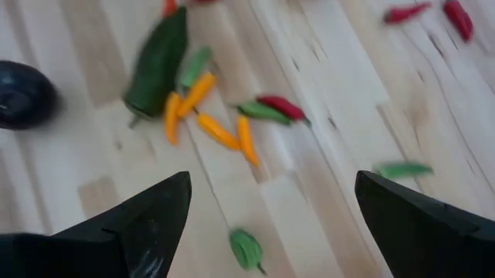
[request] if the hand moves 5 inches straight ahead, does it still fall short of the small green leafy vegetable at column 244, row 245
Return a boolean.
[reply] False
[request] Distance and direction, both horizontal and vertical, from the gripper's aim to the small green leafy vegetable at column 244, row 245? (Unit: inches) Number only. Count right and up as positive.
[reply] -0.6, -4.8
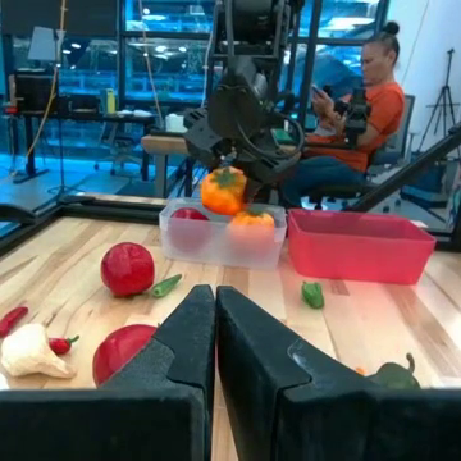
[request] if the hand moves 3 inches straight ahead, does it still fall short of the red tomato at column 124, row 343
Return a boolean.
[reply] True
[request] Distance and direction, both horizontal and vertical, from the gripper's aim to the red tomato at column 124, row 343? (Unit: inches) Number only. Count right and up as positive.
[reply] -1.9, -5.0
